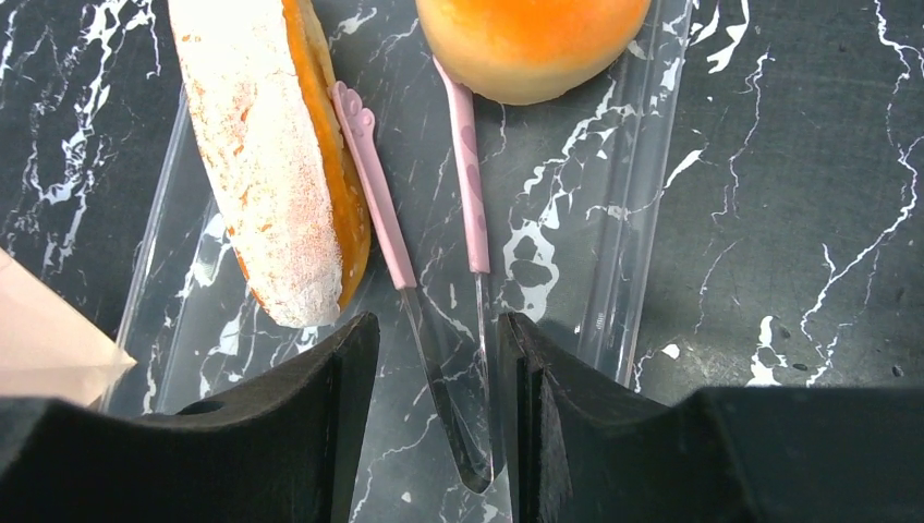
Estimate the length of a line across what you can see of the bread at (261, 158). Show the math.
True size ≈ 5.1 cm
Endpoints: (207, 172), (342, 138)
Size in the image = √((342 − 207)² + (172 − 138)²) = 139 px
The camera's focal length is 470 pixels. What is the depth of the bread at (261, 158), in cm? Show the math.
Distance = focal length × true size ÷ size in the image = 470 × 5.1 ÷ 139 = 17.2 cm
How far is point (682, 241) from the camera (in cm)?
18.2
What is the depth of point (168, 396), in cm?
25.2
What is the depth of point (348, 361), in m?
0.11
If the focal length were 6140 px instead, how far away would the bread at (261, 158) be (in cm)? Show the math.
Distance = focal length × true size ÷ size in the image = 6140 × 5.1 ÷ 139 = 225.3 cm
